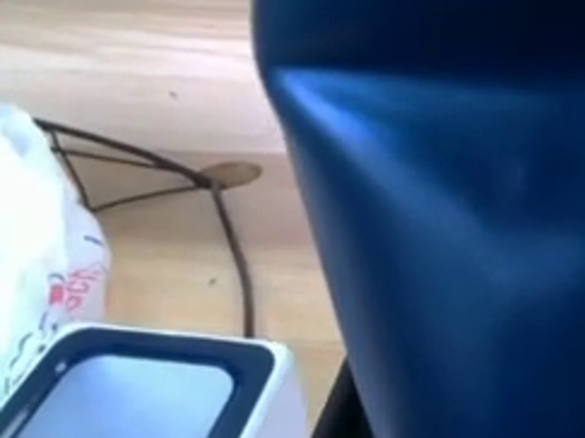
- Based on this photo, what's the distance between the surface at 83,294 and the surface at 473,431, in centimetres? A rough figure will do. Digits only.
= 38
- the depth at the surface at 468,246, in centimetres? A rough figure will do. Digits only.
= 5
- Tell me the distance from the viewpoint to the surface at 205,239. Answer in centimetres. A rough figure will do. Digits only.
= 54
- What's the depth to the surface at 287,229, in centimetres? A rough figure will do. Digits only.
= 53
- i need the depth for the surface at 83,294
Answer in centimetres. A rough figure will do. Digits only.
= 42
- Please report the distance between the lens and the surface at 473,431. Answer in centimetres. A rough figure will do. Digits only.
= 5
